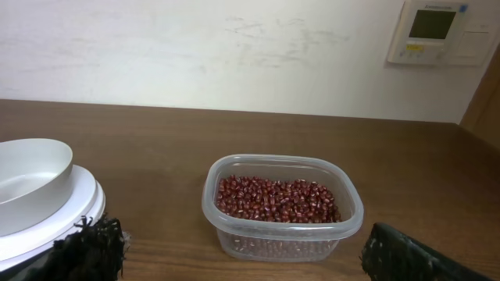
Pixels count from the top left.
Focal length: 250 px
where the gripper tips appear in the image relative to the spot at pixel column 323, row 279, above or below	above
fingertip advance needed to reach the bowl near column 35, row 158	191 millimeters
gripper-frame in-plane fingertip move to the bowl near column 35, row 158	256 millimeters left and 74 millimeters down
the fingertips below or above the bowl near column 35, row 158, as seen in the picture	below
